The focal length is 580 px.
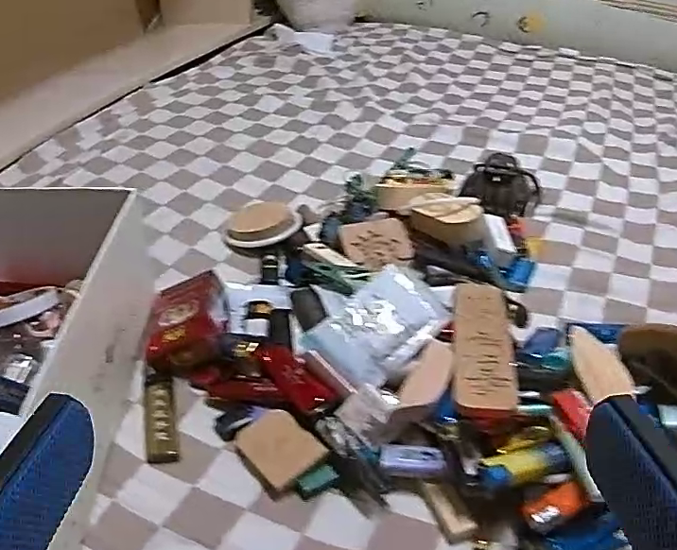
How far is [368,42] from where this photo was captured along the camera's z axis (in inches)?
42.81

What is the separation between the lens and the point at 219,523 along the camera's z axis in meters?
0.34

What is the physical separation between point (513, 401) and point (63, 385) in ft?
0.90

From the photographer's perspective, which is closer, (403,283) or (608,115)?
(403,283)

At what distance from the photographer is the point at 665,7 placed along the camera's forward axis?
3.408 feet

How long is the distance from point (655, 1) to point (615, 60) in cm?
25.3

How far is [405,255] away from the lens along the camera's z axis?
0.54m

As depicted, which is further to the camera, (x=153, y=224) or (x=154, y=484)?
(x=153, y=224)

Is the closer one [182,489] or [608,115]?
[182,489]

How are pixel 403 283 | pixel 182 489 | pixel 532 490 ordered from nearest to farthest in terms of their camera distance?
pixel 532 490 < pixel 182 489 < pixel 403 283

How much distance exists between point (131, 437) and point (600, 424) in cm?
35.8

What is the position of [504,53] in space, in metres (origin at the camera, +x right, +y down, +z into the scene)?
(0.322, -0.424, 1.041)

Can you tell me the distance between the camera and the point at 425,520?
0.34 meters

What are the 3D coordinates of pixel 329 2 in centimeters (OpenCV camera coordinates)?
(-1.9, -55.0, 109.6)

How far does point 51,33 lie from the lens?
3.133 ft

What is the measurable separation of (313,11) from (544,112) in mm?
533

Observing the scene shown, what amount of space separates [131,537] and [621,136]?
0.78 m

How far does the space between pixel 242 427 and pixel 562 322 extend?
28.0 cm

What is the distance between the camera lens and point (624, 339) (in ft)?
1.27

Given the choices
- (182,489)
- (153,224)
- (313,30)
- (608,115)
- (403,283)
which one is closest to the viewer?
(182,489)

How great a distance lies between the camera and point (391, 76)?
95.3 centimetres

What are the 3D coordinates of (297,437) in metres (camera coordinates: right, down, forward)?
(-0.027, 0.108, 0.380)

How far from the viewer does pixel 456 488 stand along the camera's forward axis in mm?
353
